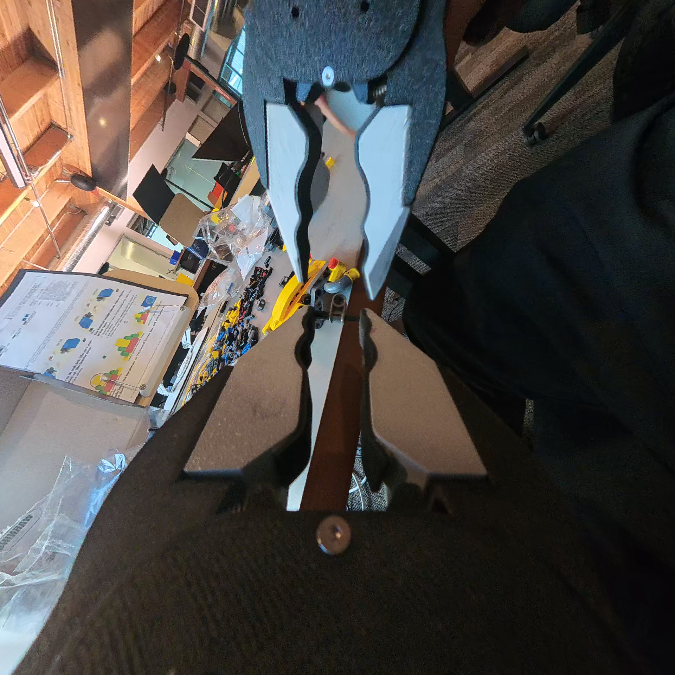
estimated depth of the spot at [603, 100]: 86.4 cm.
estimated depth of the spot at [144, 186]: 174.5 cm.
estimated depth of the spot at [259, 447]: 6.9 cm.
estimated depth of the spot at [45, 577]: 27.5 cm.
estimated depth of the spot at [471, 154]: 126.5 cm.
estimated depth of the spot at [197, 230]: 206.5 cm.
